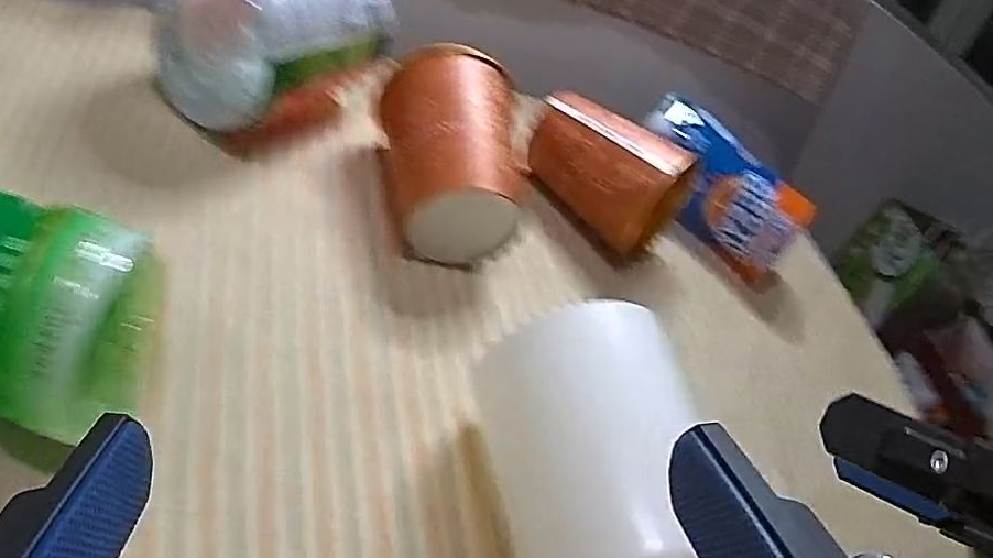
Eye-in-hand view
In a horizontally mirrored copy of this shot, the green tea bottle at 12,295 sits on which side of the cup, left or right?
(a) left
(b) right
Answer: (b) right
If they were matching objects, which would take up more pixels in this wrist-camera shot, the green tea bottle at 12,295 or the cup?
(a) the green tea bottle
(b) the cup
Answer: (a) the green tea bottle
If an editor dragged the two together until they overlapped, respecting occlusion by depth, which of the cup or the green tea bottle at 12,295 would stay fully visible?
(a) the cup
(b) the green tea bottle
Answer: (b) the green tea bottle
If rows were numbered upward starting from the bottom edge, which of the green tea bottle at 12,295 or the cup would be in a higher-numbered row?
(a) the cup
(b) the green tea bottle
Answer: (a) the cup
If a robot mixed up left and right and fetched what it thought was the right one of the green tea bottle at 12,295 and the cup in this image, which would it bring, the green tea bottle at 12,295 or the cup?
(a) the green tea bottle
(b) the cup
Answer: (a) the green tea bottle
Viewed upside down, would the cup look higher in the photo than the green tea bottle at 12,295?
(a) no
(b) yes
Answer: (a) no
